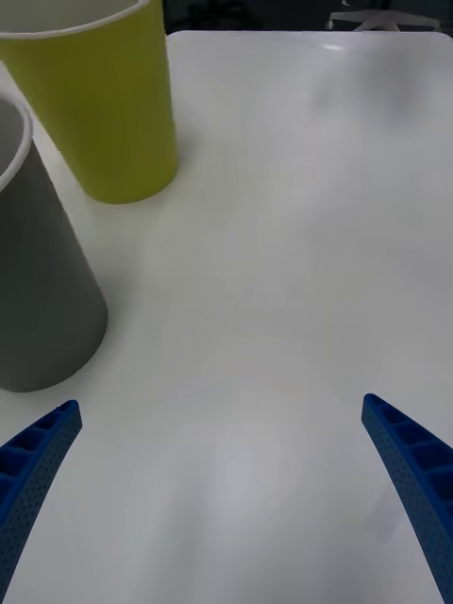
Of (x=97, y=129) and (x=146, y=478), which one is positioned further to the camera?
(x=97, y=129)

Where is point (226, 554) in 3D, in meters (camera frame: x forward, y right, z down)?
(0.301, 0.001, 0.205)

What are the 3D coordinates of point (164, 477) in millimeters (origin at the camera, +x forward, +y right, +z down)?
(337, -55, 158)

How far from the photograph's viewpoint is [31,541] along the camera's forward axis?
31.8 cm

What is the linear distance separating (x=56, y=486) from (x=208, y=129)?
55.7 cm

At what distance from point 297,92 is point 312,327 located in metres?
0.484

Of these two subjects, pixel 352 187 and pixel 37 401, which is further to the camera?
pixel 352 187

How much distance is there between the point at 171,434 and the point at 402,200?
41.6cm

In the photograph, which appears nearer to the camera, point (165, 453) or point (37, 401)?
point (165, 453)

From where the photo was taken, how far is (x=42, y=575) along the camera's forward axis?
305mm

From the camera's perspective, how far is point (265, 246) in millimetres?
473

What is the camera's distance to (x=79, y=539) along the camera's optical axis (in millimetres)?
316

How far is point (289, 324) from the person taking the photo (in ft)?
1.346

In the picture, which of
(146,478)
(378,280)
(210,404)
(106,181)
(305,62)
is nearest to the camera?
(146,478)

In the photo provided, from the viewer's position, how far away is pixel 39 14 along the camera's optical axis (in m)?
0.464

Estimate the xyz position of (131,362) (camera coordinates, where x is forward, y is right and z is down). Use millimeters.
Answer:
(402, -102, 64)

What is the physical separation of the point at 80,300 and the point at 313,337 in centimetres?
24.2

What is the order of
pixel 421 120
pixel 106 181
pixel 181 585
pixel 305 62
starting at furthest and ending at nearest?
pixel 305 62, pixel 421 120, pixel 106 181, pixel 181 585

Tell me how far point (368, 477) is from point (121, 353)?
273 mm

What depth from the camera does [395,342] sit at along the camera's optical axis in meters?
0.387

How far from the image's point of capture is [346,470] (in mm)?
326

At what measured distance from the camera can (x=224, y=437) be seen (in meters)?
0.351

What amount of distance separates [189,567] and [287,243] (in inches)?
14.05
